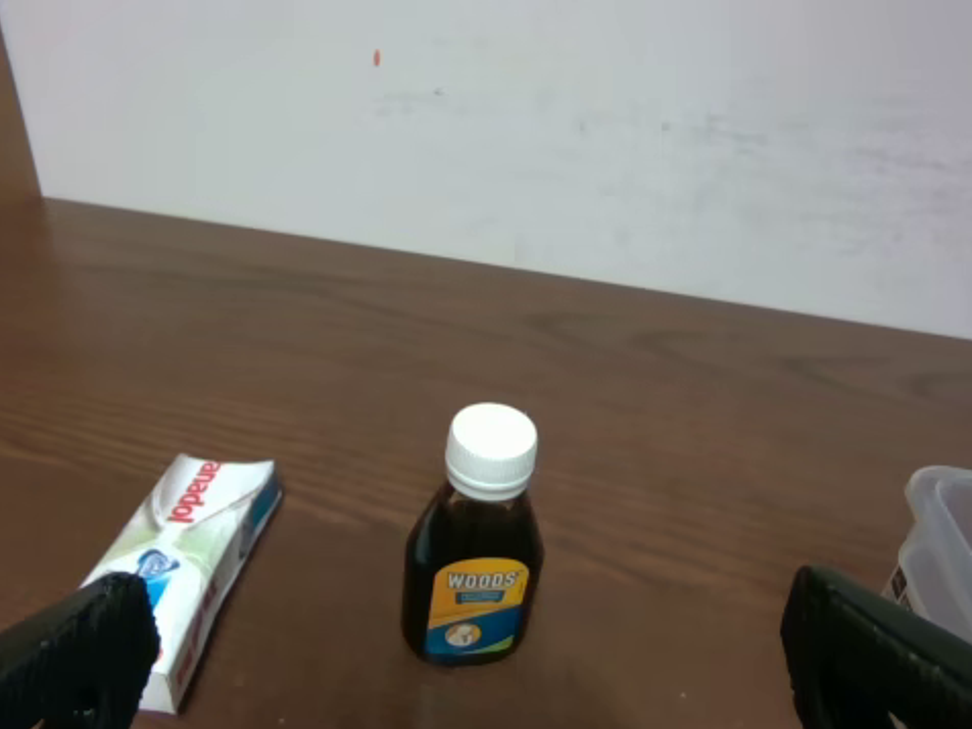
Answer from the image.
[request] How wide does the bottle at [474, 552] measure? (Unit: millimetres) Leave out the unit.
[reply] 46
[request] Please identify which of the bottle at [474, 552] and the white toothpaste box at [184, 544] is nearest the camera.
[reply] bottle
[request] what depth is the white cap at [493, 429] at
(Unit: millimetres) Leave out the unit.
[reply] 221
